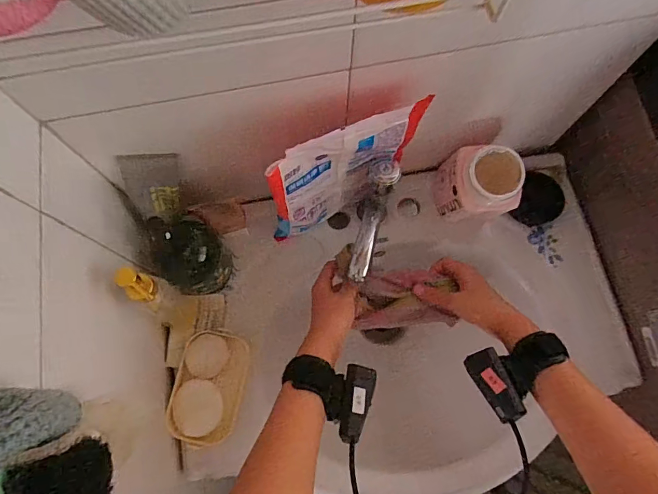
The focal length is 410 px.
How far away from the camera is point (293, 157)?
1.267 ft

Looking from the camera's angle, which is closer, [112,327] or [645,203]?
[112,327]

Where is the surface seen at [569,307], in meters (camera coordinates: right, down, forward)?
(0.333, 0.084, 0.572)

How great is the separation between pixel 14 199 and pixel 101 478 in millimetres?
208

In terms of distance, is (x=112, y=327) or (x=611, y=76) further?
(x=611, y=76)

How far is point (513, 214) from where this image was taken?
0.609 metres

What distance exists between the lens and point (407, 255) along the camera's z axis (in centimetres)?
60.8

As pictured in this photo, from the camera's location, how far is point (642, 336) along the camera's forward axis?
532mm

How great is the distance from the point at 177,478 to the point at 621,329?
610 mm

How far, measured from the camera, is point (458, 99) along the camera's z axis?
0.487 meters

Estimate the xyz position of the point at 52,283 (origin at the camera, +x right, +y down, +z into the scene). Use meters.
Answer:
(-0.224, 0.030, 0.331)

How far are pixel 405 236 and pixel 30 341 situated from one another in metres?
0.461

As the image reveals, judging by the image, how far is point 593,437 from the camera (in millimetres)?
344

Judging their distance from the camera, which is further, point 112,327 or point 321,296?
point 321,296

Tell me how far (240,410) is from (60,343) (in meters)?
0.255

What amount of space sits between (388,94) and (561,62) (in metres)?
0.196

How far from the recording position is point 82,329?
360 millimetres

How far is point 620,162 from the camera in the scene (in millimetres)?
523

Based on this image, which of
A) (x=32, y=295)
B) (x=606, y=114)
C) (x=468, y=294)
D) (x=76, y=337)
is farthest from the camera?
(x=606, y=114)

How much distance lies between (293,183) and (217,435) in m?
0.324

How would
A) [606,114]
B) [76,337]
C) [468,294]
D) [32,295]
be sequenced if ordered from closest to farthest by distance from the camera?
[32,295]
[76,337]
[468,294]
[606,114]

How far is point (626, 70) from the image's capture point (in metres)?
0.474

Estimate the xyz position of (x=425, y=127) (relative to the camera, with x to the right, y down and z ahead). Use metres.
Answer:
(0.120, -0.148, 0.510)
